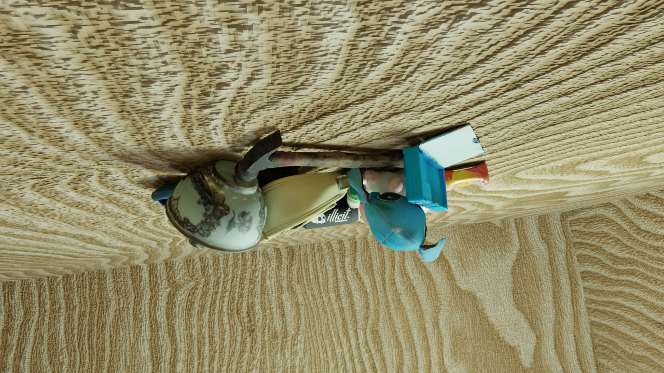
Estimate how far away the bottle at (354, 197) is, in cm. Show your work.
Opposite edges: (350, 186), (358, 208)
True size ≈ 5.2 cm
Size in the image = √((358 - 350)² + (208 - 186)²) = 23 px
Focal length ≈ 480 px
Depth = focal length × true size / size in the image = 480 × 5.2 / 23 = 108.5 cm
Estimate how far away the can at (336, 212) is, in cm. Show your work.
Opposite edges: (303, 227), (347, 194)
True size ≈ 13.9 cm
Size in the image = √((347 - 303)² + (227 - 194)²) = 55 px
Depth = focal length × true size / size in the image = 480 × 13.9 / 55 = 121.3 cm
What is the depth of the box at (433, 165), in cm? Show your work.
Opposite edges: (444, 132), (444, 210)
True size ≈ 13.8 cm
Size in the image = 210 - 132 = 78 px
Depth = focal length × true size / size in the image = 480 × 13.8 / 78 = 84.9 cm
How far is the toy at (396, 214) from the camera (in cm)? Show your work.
Opposite edges: (347, 175), (445, 240)
True size ≈ 22.2 cm
Size in the image = √((445 - 347)² + (240 - 175)²) = 118 px
Depth = focal length × true size / size in the image = 480 × 22.2 / 118 = 90.3 cm
